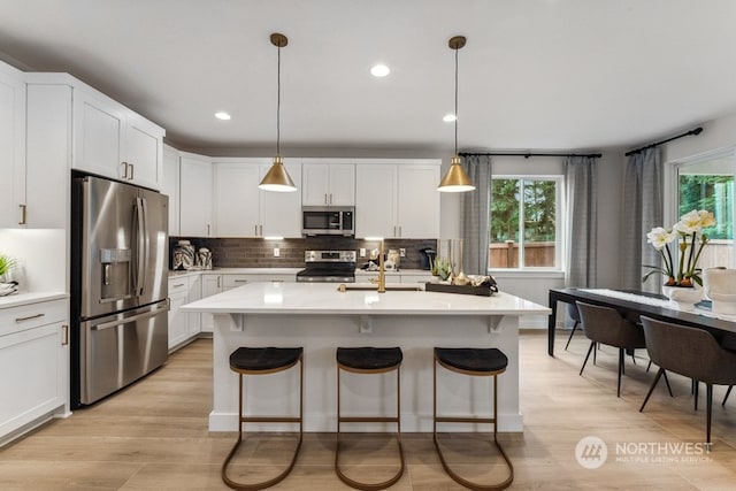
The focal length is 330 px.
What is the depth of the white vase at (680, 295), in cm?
263.9
